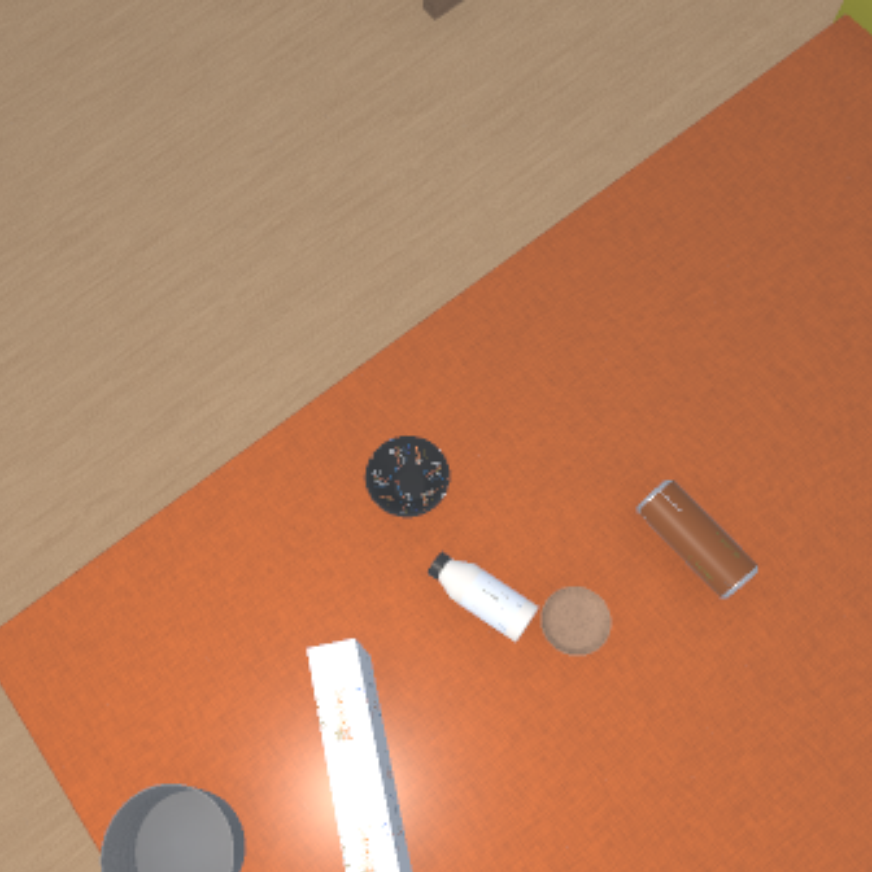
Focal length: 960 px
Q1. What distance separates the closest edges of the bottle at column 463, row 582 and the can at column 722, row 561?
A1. Approximately 15.4 centimetres.

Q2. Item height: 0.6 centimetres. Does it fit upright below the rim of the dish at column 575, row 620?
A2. Yes.

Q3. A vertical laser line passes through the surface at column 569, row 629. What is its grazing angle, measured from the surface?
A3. Approximately 89 deg.

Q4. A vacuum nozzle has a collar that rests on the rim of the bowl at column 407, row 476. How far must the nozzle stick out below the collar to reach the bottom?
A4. Approximately 4.0 centimetres.

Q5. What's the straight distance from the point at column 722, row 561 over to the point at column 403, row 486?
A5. Approximately 35.9 centimetres.

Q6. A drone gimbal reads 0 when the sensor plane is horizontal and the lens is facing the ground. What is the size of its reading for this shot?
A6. Approximately 19 deg.

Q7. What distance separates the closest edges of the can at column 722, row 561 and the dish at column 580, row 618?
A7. Approximately 9.4 centimetres.

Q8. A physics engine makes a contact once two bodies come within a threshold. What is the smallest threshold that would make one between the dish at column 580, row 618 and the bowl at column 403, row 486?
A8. Approximately 15.9 centimetres.

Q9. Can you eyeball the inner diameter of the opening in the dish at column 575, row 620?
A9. Approximately 7.3 centimetres.

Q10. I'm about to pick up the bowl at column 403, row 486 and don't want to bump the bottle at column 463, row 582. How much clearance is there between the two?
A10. Approximately 4.6 centimetres.

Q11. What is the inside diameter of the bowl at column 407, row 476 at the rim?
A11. Approximately 9.2 centimetres.

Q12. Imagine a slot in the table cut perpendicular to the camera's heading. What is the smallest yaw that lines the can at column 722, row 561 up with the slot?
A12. Approximately 49 deg.

